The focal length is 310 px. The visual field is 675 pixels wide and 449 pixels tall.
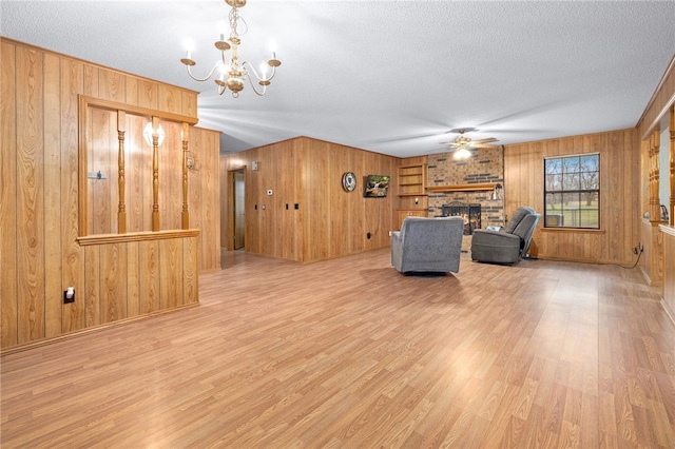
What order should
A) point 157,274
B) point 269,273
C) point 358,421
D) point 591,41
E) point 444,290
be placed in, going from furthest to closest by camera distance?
point 269,273, point 444,290, point 157,274, point 591,41, point 358,421

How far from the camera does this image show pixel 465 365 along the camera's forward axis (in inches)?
83.2

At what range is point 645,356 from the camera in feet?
7.21

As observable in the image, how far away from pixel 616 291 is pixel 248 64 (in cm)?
504

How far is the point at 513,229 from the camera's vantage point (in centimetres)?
580

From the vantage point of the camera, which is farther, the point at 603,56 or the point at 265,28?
the point at 603,56

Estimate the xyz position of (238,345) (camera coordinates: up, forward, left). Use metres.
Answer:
(-0.96, 2.47, 0.78)

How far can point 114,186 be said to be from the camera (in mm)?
3852

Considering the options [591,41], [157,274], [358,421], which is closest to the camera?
[358,421]

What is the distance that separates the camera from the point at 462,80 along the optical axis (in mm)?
3404

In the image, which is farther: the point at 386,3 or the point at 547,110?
the point at 547,110

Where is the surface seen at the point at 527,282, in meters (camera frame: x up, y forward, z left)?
(-0.82, 4.34, -2.66)

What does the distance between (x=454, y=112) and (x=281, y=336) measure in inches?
153

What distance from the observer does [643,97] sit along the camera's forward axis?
3.93m

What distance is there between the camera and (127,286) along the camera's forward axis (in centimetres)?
304

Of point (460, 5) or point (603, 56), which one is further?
point (603, 56)

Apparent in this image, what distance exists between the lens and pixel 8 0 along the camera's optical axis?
2061 mm

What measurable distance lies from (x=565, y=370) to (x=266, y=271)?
169 inches

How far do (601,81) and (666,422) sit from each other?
3431 millimetres

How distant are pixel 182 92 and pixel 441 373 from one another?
3827 millimetres

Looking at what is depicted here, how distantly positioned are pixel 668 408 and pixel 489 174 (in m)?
6.21

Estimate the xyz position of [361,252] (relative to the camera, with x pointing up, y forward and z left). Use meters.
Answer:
(-0.68, 7.51, -0.57)

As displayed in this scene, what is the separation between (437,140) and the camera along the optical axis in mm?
6508
